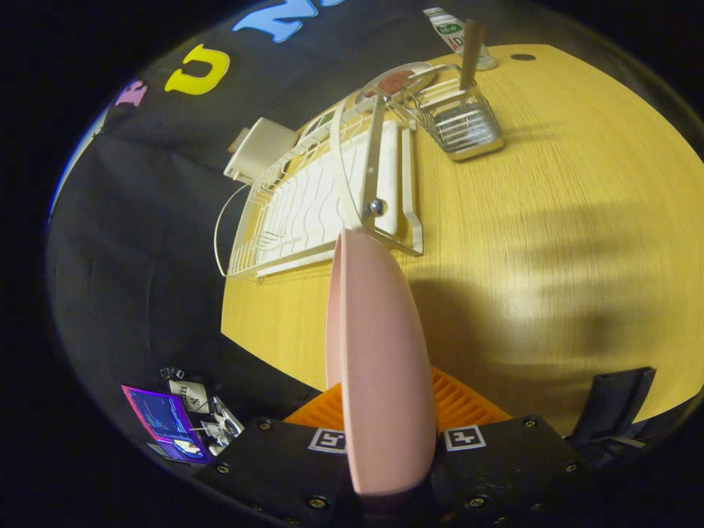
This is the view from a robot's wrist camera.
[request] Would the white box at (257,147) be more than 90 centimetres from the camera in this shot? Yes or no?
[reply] No
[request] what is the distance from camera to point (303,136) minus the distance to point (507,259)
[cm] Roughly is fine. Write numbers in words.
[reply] Forty-five centimetres
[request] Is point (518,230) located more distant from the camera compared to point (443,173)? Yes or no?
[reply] No
